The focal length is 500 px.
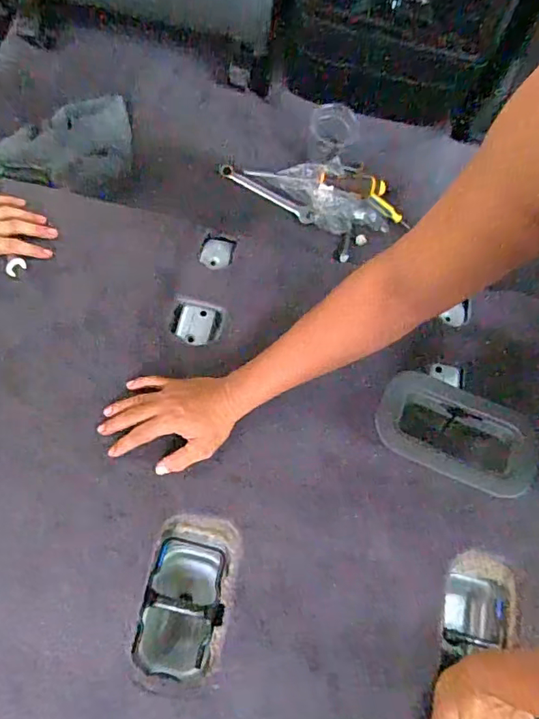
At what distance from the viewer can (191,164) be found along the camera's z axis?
87.5 centimetres

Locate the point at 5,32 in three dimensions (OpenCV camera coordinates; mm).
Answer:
(-495, -610, 936)

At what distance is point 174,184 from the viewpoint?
849 millimetres

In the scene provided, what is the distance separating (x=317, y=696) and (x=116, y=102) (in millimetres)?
967

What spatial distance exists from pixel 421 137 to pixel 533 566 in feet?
2.37

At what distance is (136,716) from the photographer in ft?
1.64

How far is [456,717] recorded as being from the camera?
52.3cm

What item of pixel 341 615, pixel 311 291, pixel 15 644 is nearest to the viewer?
pixel 15 644

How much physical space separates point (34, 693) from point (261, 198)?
2.447ft

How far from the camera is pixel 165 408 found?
1.892ft

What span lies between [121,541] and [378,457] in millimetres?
319

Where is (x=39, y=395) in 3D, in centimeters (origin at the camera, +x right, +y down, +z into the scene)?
(-28.5, 4.4, 60.6)

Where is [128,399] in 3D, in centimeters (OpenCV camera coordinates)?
(-17.2, 4.9, 59.9)

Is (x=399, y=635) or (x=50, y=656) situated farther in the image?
(x=399, y=635)

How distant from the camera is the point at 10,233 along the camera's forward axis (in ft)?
2.17

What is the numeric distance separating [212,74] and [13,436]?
699 mm

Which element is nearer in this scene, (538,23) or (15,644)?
(15,644)

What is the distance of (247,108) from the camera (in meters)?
0.91

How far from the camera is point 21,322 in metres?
0.64

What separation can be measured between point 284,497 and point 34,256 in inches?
18.08

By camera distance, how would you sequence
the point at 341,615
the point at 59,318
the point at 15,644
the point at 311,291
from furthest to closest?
the point at 311,291, the point at 59,318, the point at 341,615, the point at 15,644

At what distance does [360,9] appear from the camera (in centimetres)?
69.8
